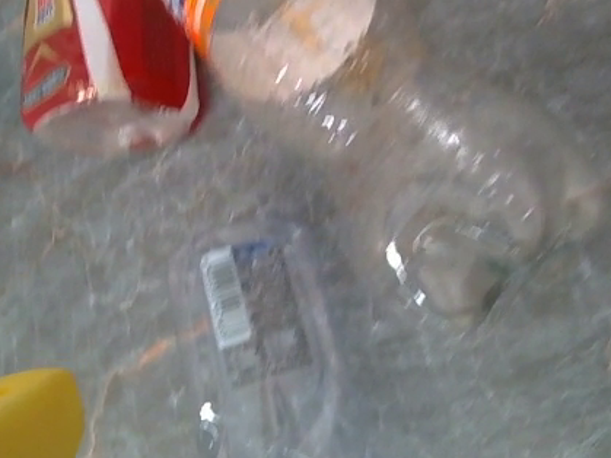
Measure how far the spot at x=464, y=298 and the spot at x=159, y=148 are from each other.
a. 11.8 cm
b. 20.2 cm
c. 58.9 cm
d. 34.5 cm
b
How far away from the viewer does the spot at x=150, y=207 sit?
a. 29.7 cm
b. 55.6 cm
a
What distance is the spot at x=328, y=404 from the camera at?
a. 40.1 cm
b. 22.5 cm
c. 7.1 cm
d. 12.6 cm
b
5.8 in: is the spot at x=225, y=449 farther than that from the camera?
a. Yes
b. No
a
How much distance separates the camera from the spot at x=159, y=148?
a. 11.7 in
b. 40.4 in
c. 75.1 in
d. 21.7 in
a
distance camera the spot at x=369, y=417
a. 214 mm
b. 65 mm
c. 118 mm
a
